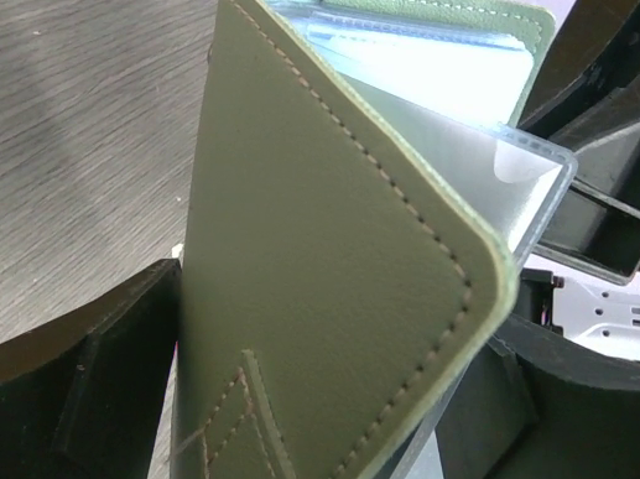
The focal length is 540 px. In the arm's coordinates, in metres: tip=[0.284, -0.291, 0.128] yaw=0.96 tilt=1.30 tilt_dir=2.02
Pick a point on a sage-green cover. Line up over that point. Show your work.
Sage-green cover: at (349, 271)
Going straight down, the gripper lands at: (36, 269)
Error right in the image: about -0.062 m, ignoring height (the point only appears right of the landing spot because of the viewpoint)
Error up in the image: about 0.000 m
Image right, in the arm's axes = (cos(yaw), sin(yaw)) = (cos(0.96), sin(0.96)) = (0.574, 0.819)
Image up, in the arm's axes = (-sin(yaw), cos(yaw)) = (-0.819, 0.574)
Move = error right * image right + error up * image up = -0.062 * (0.574, 0.819) + 0.000 * (-0.819, 0.574) = (-0.036, -0.051) m
Target = tip + move = (0.284, -0.291) + (-0.036, -0.051) = (0.248, -0.342) m
Distance to move = sqrt((-0.036)^2 + (-0.051)^2) = 0.062 m
Lined up to begin with (within 0.02 m)? 0.062 >= 0.02, so no
